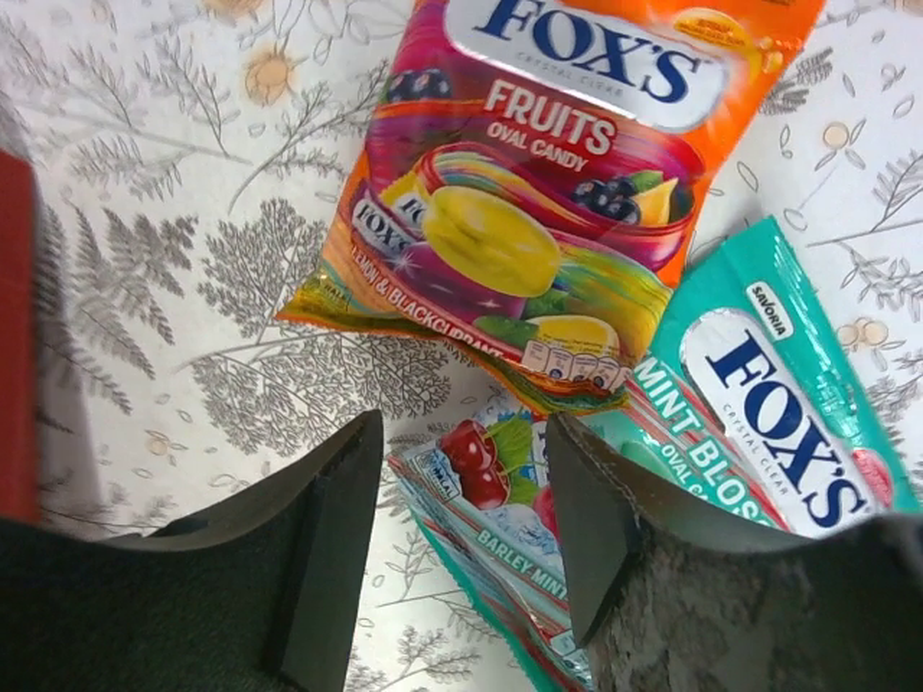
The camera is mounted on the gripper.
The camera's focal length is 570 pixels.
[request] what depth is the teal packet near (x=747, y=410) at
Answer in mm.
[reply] 205 millimetres
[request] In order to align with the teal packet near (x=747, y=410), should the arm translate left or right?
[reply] right
